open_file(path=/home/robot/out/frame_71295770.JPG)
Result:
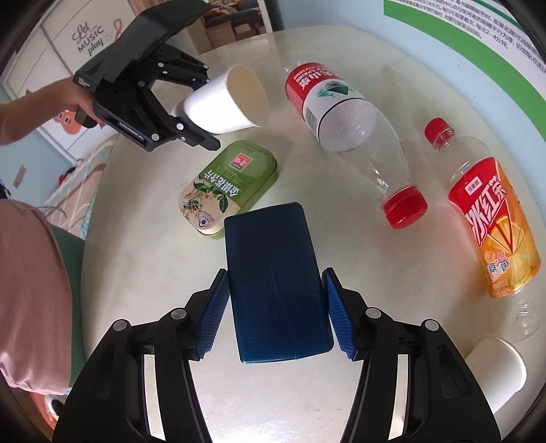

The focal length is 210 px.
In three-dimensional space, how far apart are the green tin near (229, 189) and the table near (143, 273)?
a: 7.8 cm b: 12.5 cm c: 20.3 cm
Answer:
b: 12.5 cm
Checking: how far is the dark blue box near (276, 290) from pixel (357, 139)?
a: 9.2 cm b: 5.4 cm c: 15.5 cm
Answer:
c: 15.5 cm
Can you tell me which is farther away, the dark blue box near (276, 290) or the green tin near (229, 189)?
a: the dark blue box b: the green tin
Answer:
b: the green tin
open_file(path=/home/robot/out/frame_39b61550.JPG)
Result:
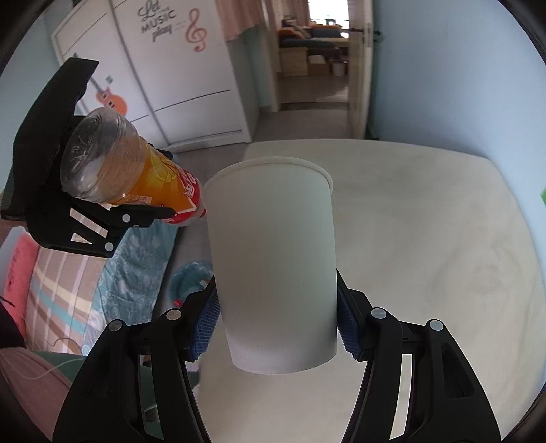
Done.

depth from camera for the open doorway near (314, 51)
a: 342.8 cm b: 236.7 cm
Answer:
b: 236.7 cm
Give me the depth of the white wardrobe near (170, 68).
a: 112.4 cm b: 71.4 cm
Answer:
a: 112.4 cm
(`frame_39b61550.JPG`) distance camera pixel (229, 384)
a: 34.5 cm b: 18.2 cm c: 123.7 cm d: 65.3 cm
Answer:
b: 18.2 cm
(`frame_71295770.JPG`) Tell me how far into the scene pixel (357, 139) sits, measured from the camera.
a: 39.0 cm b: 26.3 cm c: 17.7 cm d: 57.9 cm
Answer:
c: 17.7 cm
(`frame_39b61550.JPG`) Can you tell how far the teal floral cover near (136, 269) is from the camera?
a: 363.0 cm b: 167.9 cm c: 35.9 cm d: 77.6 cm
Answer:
d: 77.6 cm
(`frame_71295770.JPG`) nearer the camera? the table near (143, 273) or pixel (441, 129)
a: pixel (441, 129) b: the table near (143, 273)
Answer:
a: pixel (441, 129)
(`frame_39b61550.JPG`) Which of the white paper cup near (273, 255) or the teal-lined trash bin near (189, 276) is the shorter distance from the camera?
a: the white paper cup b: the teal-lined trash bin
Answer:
a: the white paper cup
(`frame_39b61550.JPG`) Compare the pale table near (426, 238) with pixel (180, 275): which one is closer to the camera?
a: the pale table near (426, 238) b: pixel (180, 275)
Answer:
a: the pale table near (426, 238)
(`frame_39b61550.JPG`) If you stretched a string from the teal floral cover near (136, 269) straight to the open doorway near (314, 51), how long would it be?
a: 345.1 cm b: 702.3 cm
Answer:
a: 345.1 cm
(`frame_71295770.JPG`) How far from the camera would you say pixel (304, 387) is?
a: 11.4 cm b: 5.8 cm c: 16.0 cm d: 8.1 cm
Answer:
a: 11.4 cm
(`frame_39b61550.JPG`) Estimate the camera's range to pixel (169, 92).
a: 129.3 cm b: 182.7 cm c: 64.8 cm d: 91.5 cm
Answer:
a: 129.3 cm
